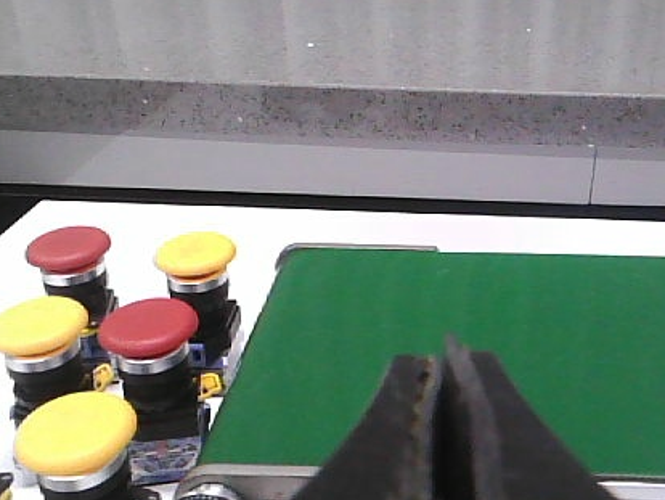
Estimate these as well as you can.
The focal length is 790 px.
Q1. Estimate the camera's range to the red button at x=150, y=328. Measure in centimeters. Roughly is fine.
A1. Roughly 32 cm.

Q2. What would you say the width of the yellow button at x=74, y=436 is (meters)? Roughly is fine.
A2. Roughly 0.04 m.

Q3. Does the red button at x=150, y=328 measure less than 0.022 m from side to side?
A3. Nope.

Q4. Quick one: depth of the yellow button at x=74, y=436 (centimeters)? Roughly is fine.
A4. Roughly 27 cm.

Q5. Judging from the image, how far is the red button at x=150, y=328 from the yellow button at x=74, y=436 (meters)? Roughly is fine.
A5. Roughly 0.06 m.

